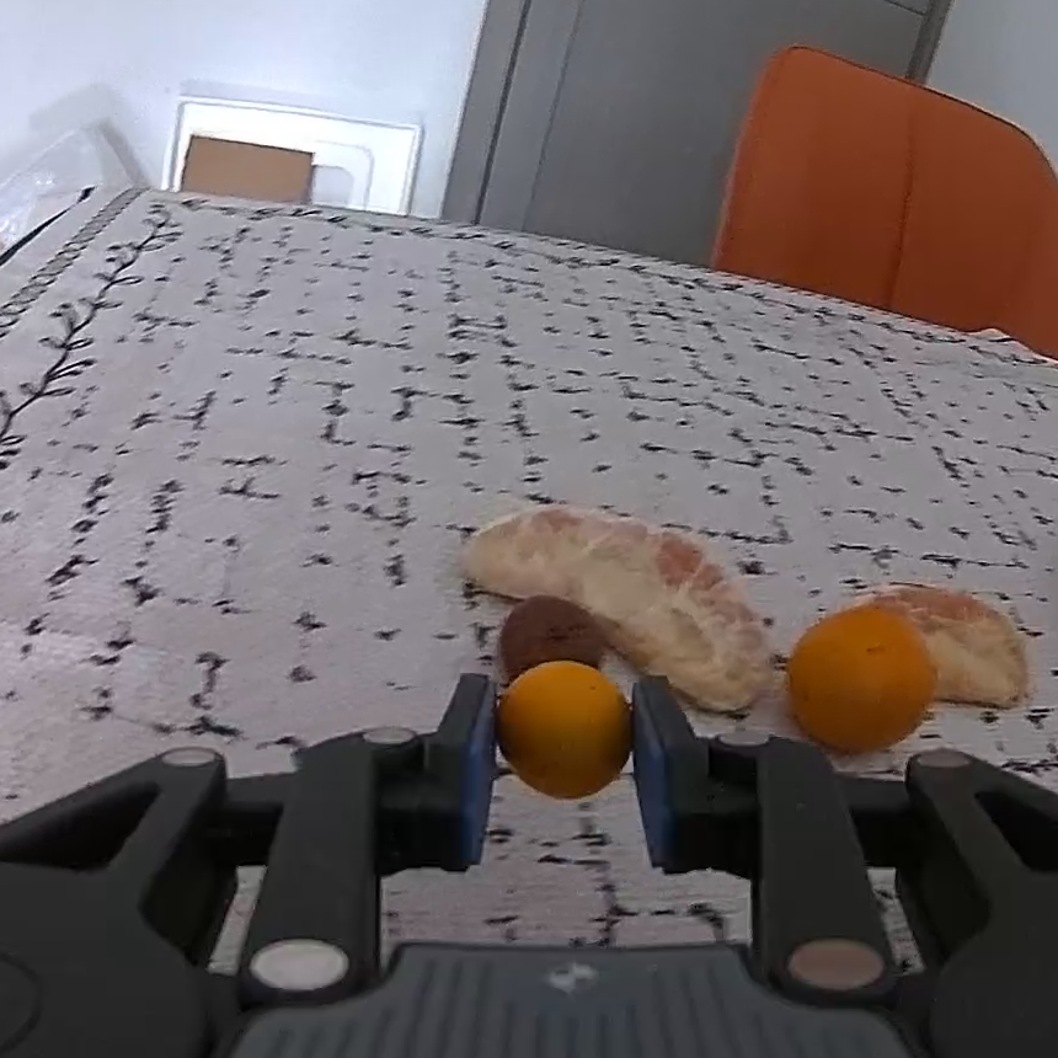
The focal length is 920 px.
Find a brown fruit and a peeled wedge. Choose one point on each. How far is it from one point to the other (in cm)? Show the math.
Brown fruit: at (551, 635), depth ≈ 21.5 cm
Peeled wedge: at (623, 602), depth ≈ 24.2 cm
Gap in the image plane ≈ 1.9 cm
Depth gap = 24.2 − 21.5 = 2.7 cm
Straight-line distance = √(gap in the image plane² + depth gap²) = √(1.9² + 2.7²) = 3.3 cm
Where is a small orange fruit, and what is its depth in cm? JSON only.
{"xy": [564, 727], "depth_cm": 13.3}
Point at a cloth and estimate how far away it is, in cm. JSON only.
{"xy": [284, 448], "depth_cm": 27.6}
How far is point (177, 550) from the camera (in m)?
0.225
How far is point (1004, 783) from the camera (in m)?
0.088
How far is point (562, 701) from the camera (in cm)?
13.5
